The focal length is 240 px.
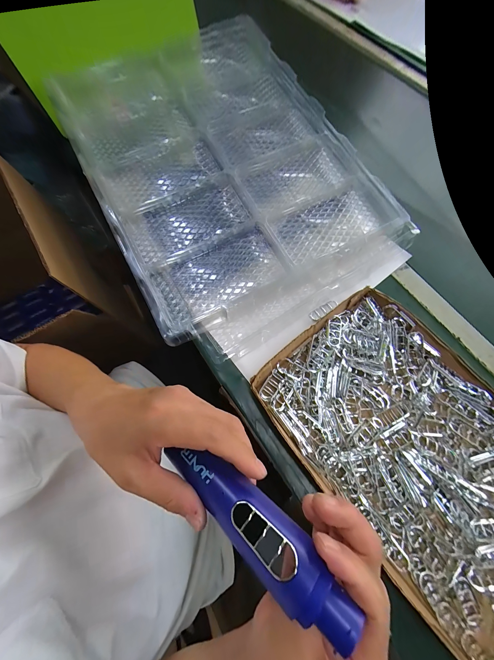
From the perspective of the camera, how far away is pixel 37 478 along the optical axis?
0.23 m

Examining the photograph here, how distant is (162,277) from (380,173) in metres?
0.78

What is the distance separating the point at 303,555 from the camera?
0.503 feet

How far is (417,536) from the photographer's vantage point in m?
0.30

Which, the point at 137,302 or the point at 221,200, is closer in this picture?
the point at 221,200

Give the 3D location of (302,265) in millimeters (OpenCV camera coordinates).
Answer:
(87, -101, 383)

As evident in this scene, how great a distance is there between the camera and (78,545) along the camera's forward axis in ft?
0.77

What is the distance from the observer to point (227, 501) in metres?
0.18

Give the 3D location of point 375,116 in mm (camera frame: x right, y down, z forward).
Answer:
(361, -595, 685)

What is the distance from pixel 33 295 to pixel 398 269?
93.9 centimetres

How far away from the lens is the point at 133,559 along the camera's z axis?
0.26 metres

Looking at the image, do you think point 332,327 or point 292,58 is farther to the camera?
point 292,58

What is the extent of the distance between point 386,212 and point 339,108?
437mm

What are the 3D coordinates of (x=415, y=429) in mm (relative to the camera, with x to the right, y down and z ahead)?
(233, 138, 339)

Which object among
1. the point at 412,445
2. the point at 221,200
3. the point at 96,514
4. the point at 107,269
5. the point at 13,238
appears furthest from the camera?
the point at 107,269

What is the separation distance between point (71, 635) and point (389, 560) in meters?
0.32

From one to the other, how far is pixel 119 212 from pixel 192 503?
0.43 metres

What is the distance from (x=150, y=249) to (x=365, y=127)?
0.72m

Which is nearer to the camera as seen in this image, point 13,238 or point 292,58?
point 292,58

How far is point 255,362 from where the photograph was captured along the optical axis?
1.295 feet

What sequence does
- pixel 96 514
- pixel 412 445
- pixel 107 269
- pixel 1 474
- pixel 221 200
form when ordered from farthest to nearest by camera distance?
pixel 107 269 > pixel 221 200 > pixel 412 445 > pixel 96 514 > pixel 1 474

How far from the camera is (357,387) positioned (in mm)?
359

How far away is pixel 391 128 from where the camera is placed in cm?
70.6
